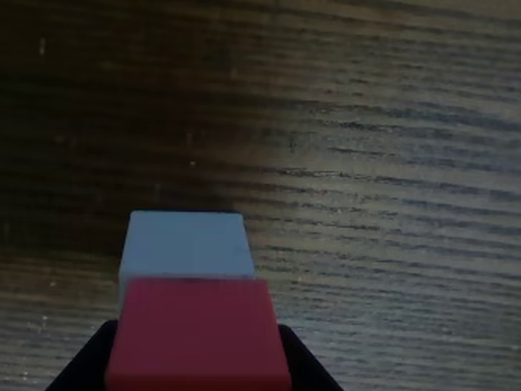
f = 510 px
Prompt: I want to know the distance between the gripper fingertips and the red cube located at x=200, y=369. In meters, please.
Response: around 0.028 m

Prompt: tool tip to the pale grey cube located at x=187, y=247, distance please
In meters, please.
Response: around 0.020 m

